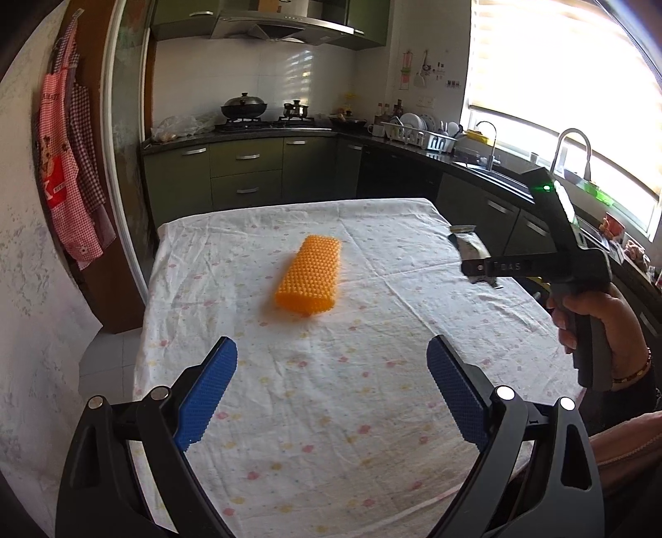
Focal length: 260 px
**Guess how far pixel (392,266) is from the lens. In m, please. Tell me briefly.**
Around 0.384m.

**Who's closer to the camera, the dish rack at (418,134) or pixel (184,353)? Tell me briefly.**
Closer: pixel (184,353)

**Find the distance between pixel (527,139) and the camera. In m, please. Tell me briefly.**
Depth: 0.992m.

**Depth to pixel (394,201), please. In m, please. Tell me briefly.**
Depth: 0.568m.

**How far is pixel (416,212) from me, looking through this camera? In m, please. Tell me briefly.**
Pixel (416,212) sits about 0.575m away.

